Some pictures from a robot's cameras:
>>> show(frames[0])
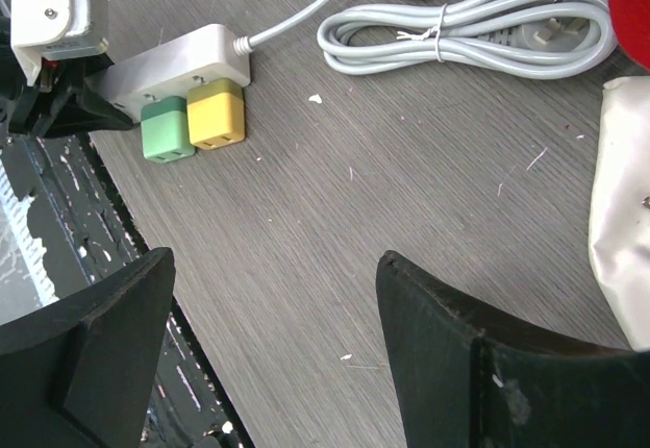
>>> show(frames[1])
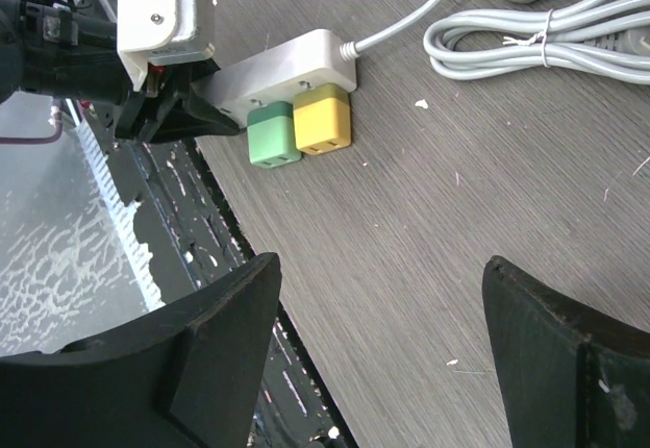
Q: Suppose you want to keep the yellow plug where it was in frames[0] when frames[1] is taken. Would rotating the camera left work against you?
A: yes
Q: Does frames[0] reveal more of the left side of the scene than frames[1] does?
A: no
